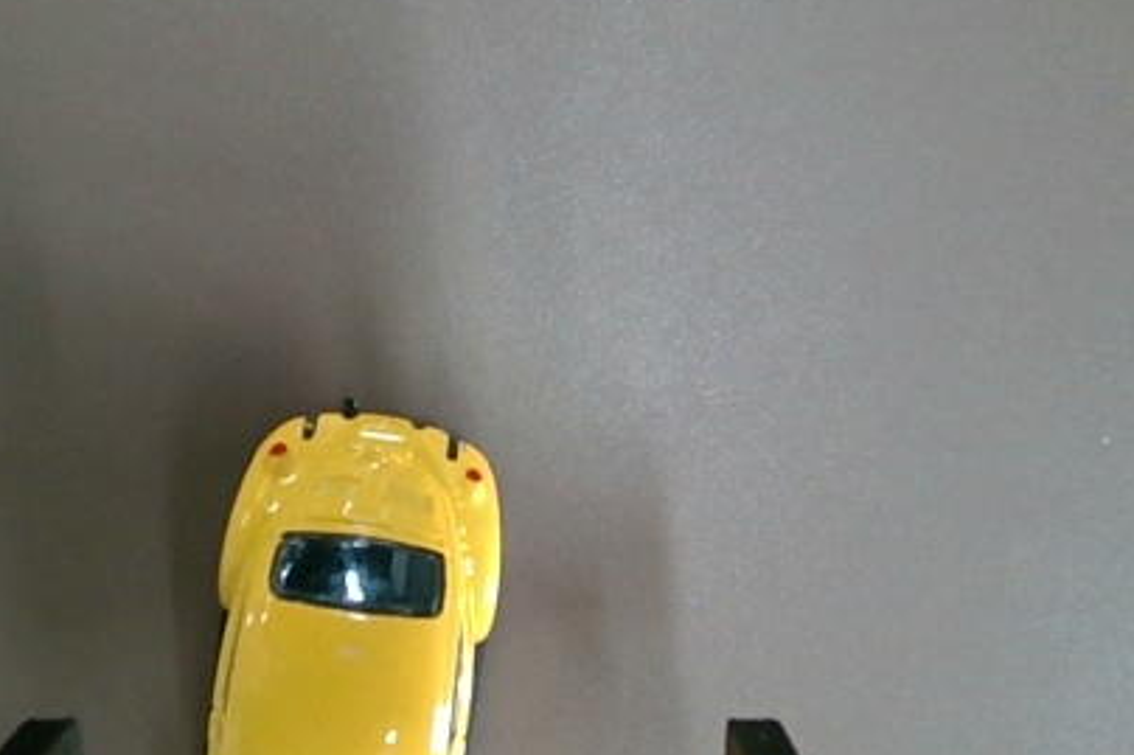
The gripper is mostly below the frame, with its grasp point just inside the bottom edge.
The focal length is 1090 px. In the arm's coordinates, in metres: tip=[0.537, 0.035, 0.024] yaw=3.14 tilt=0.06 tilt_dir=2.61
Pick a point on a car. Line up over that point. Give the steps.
Car: pixel (341, 722)
Going straight down, the gripper lands at: (406, 740)
Offset right in the image ≈ -0.010 m
Offset up in the image ≈ 0.005 m
Image right, in the arm's axes = (cos(yaw), sin(yaw)) = (cos(3.14), sin(3.14)) = (-1.000, 0.002)
Image up, in the arm's axes = (-sin(yaw), cos(yaw)) = (-0.002, -1.000)
Move = offset right × image right + offset up × image up = -0.010 × (-1.000, 0.002) + 0.005 × (-0.002, -1.000) = (0.010, -0.005) m
Goal = tip + move = (0.537, 0.035) + (0.010, -0.005) = (0.547, 0.030) m
Distance to move = √(0.010² + (-0.005)²) = 0.011 m
Lined up to begin with (within 0.02 m)? 0.011 < 0.02, so yes
